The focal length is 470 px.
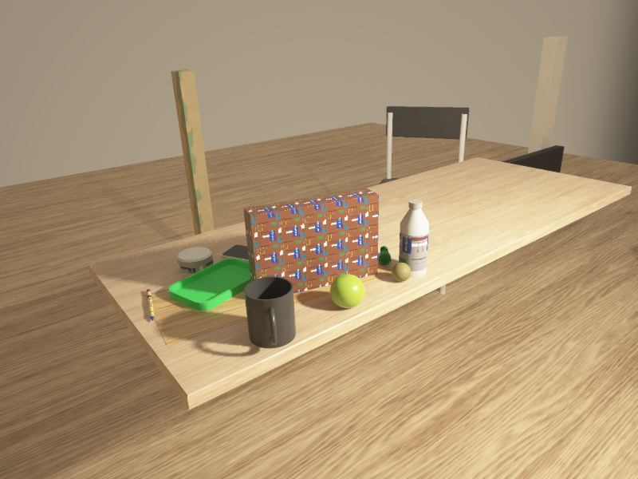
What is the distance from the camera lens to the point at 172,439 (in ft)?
5.11

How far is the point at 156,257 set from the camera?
4.062 feet

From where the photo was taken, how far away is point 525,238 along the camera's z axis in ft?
4.22

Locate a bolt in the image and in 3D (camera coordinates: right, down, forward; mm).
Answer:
[384,256], at (158, 41, 1138)

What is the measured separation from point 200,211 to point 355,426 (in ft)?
4.94

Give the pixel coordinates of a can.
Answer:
(194, 259)

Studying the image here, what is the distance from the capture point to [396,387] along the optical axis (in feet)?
5.74

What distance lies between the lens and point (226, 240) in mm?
1326

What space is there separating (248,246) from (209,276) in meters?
0.18

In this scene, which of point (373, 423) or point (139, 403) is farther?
point (139, 403)

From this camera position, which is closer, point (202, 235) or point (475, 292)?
point (202, 235)

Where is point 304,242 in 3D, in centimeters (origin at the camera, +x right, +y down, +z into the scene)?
(-3.1, 0.6, 100.0)

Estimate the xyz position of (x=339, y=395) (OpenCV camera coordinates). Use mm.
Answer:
(74, 566, 1721)

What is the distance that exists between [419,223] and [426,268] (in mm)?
122

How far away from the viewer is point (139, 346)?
6.692ft

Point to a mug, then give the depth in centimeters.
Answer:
(270, 311), 80.8 centimeters

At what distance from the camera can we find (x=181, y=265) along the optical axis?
1144 mm

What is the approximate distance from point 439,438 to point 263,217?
3.359ft

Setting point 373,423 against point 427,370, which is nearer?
point 373,423

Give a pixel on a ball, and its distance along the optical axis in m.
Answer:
(401,271), 1.047 m

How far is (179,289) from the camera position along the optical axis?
1065 mm
